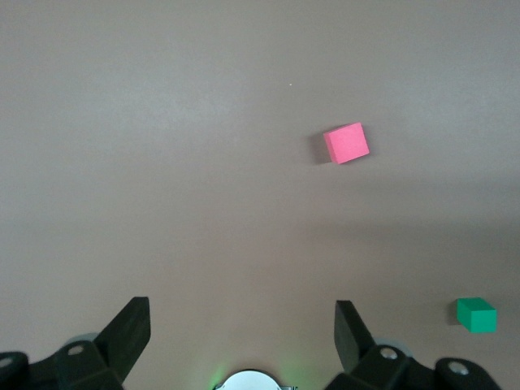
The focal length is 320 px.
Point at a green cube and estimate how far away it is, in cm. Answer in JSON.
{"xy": [477, 314], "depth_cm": 62.8}
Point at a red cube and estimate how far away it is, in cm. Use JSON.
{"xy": [347, 144], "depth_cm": 56.7}
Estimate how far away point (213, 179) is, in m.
0.646
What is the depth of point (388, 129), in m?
0.614
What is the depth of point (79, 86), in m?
0.619
